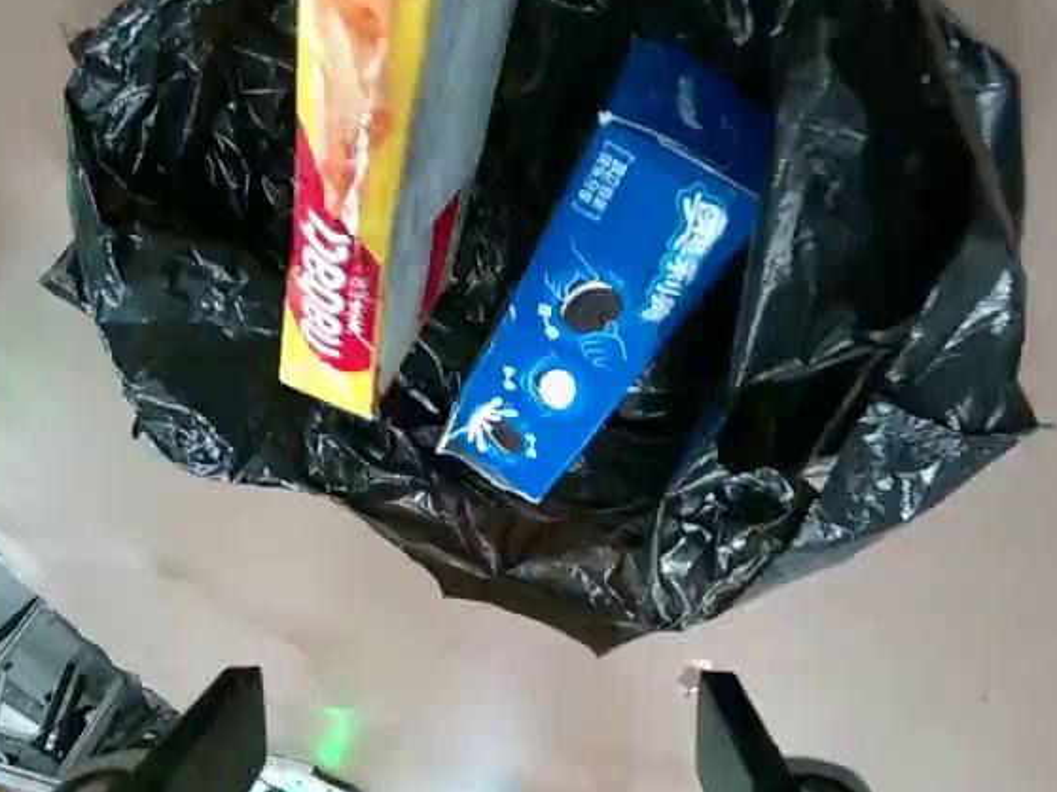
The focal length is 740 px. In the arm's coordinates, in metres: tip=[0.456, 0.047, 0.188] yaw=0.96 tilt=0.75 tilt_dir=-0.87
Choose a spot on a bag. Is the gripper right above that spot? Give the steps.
Bag: pixel (834, 389)
Where the gripper would land: (594, 299)
Offset right in the image ≈ 0.076 m
Offset up in the image ≈ -0.003 m
Image right, in the arm's axes = (cos(yaw), sin(yaw)) = (cos(0.96), sin(0.96)) = (0.574, 0.819)
Image up, in the arm's axes = (-sin(yaw), cos(yaw)) = (-0.819, 0.574)
Move = offset right × image right + offset up × image up = 0.076 × (0.574, 0.819) + (-0.003) × (-0.819, 0.574) = (0.046, 0.061) m
Goal = tip + move = (0.456, 0.047) + (0.046, 0.061) = (0.502, 0.108) m
Distance to move = √(0.046² + 0.061²) = 0.076 m
Lined up (within 0.02 m)? 0.076 ≥ 0.02, so no
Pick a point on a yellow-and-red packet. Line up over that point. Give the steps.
Yellow-and-red packet: pixel (400, 54)
Where the gripper would land: (594, 299)
Offset right in the image ≈ -0.037 m
Offset up in the image ≈ 0.090 m
Image right, in the arm's axes = (cos(yaw), sin(yaw)) = (cos(0.96), sin(0.96)) = (0.574, 0.819)
Image up, in the arm's axes = (-sin(yaw), cos(yaw)) = (-0.819, 0.574)
Move = offset right × image right + offset up × image up = -0.037 × (0.574, 0.819) + 0.090 × (-0.819, 0.574) = (-0.095, 0.021) m
Goal = tip + move = (0.456, 0.047) + (-0.095, 0.021) = (0.361, 0.068) m
Distance to move = √((-0.095)² + 0.021²) = 0.097 m
Lined up before the move (within 0.02 m)? 0.097 ≥ 0.02, so no
